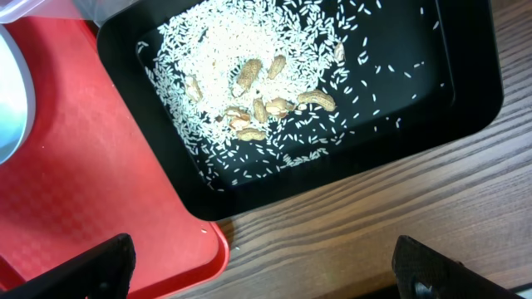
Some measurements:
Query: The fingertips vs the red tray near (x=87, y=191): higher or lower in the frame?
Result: Lower.
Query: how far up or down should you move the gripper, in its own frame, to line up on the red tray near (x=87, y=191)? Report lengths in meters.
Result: 0.093 m down.
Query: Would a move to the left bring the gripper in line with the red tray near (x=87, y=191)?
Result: Yes.
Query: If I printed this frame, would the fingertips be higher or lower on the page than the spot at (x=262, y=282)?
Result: Higher.
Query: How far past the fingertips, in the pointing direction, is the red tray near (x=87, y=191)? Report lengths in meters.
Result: Roughly 0.175 m.
